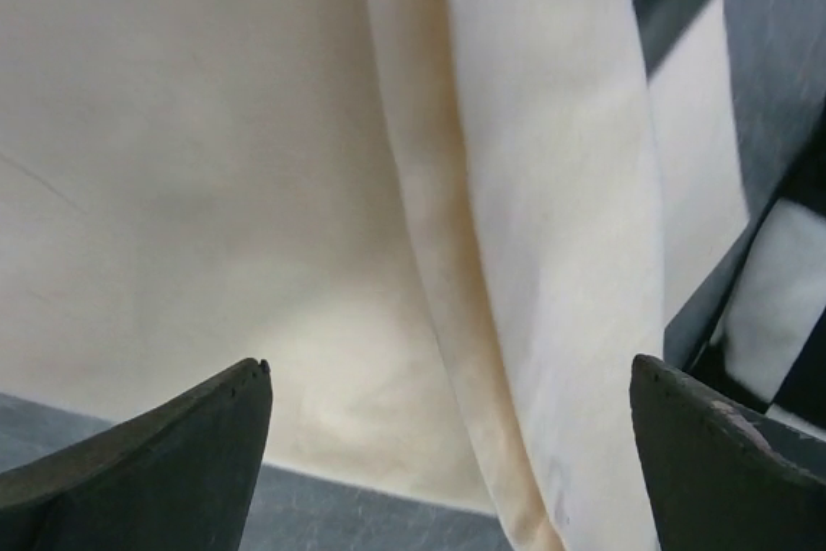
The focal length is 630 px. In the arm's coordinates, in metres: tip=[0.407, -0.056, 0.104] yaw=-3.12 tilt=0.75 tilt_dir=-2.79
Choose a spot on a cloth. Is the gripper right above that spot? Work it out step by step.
Cloth: pixel (312, 157)
Going straight down, the gripper lands at: (266, 224)
Gap right in the image ≈ 0.019 m
Gap up in the image ≈ 0.018 m
Image right, in the arm's axes = (cos(yaw), sin(yaw)) = (cos(-3.12), sin(-3.12)) = (-1.000, -0.022)
Image up, in the arm's axes = (-sin(yaw), cos(yaw)) = (0.022, -1.000)
Move = gap right × image right + gap up × image up = 0.019 × (-1.000, -0.022) + 0.018 × (0.022, -1.000) = (-0.019, -0.018) m
New position = tip + move = (0.407, -0.056) + (-0.019, -0.018) = (0.388, -0.074) m
Length of the move = √((-0.019)² + (-0.018)²) = 0.026 m
Lined up (within 0.02 m)? 0.026 ≥ 0.02, so no
